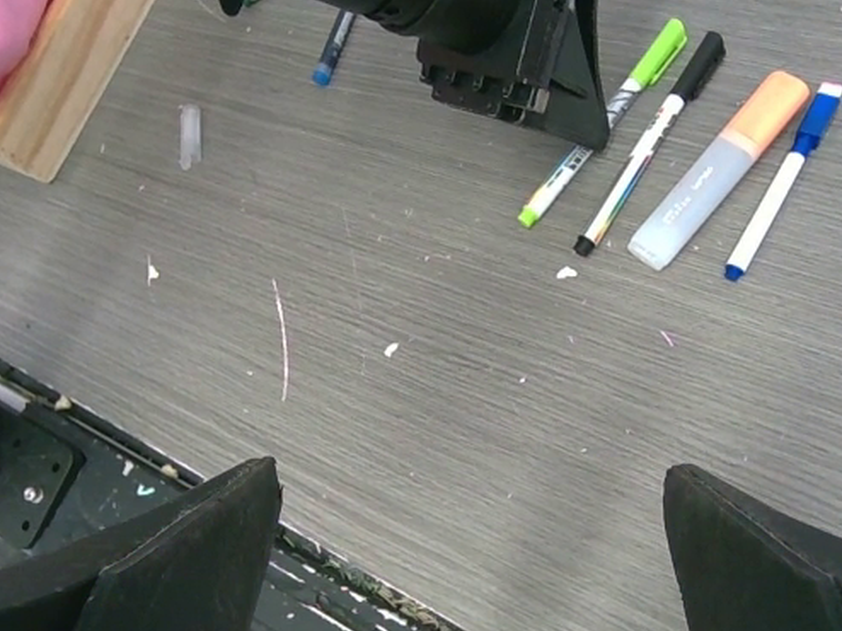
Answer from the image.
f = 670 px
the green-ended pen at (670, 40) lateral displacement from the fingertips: 10.8 cm right
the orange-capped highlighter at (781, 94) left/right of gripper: Right
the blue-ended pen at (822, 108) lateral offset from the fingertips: 17.2 cm right
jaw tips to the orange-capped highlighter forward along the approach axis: 24.5 cm
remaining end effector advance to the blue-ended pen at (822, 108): 23.8 cm
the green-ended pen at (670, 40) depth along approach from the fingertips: 30.3 cm
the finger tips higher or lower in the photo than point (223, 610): Higher
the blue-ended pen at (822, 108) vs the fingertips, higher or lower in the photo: Higher
